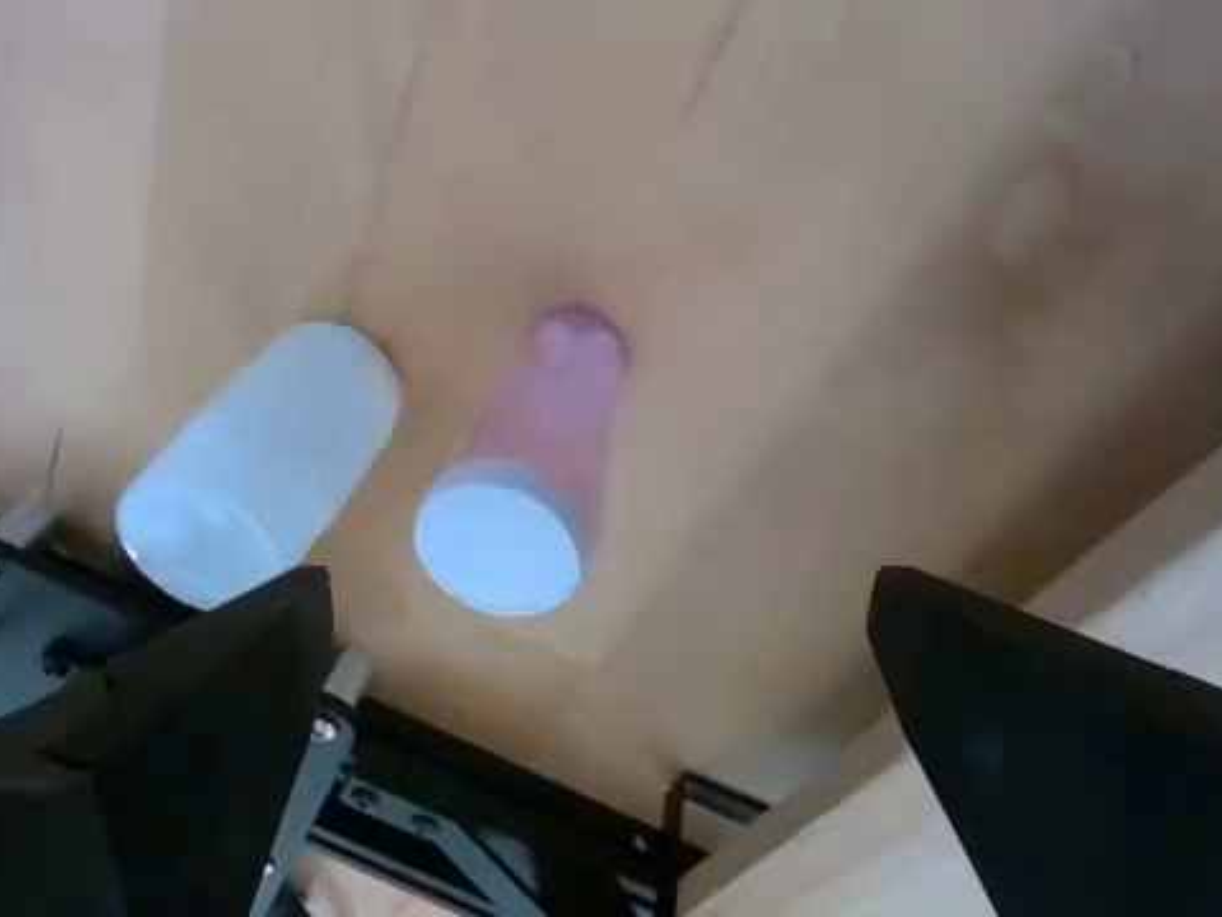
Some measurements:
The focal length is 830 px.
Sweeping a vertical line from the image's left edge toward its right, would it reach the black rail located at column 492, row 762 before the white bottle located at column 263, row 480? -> No.
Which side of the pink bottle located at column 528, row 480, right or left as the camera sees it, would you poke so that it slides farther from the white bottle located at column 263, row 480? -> Left.
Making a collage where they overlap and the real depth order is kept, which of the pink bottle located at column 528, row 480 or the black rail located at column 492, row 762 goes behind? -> The black rail.
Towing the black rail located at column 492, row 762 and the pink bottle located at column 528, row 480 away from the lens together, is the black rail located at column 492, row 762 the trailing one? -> No.
